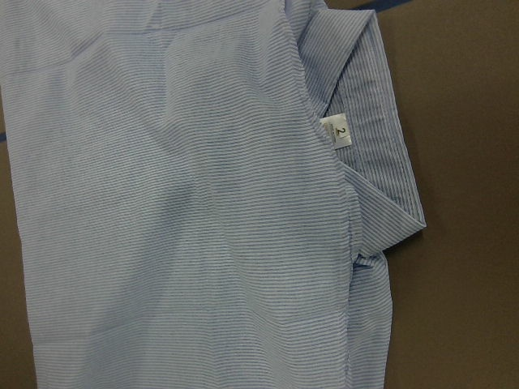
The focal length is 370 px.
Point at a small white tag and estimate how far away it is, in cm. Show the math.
Pixel: (336, 125)
Opposite edges: (332, 116), (341, 147)
Size in the image = sqrt((341 - 332)^2 + (147 - 116)^2) = 32 px
Real size: about 2.6 cm
Distance from the camera = focal length * real size / size in the image = 370 * 2.6 / 32 = 30.1 cm
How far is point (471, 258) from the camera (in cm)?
26.1
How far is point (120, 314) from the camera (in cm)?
33.1
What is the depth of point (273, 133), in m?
0.273
